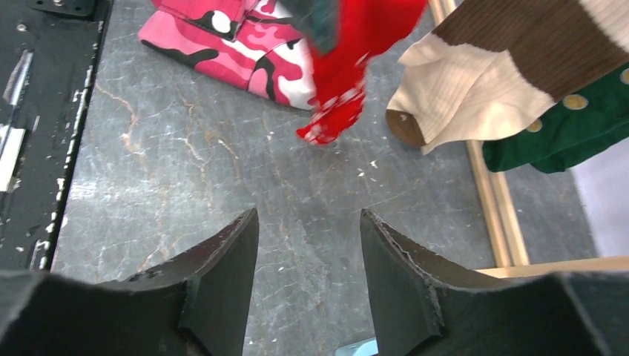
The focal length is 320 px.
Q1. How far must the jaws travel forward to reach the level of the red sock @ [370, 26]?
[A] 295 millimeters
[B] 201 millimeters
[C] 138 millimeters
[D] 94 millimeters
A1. D

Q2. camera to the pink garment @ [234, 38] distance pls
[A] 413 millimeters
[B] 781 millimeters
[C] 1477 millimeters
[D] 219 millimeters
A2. A

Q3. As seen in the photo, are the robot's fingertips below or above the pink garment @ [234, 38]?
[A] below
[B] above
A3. A

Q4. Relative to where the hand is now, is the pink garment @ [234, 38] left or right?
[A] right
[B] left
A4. B

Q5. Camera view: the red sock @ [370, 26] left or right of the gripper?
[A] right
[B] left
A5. A

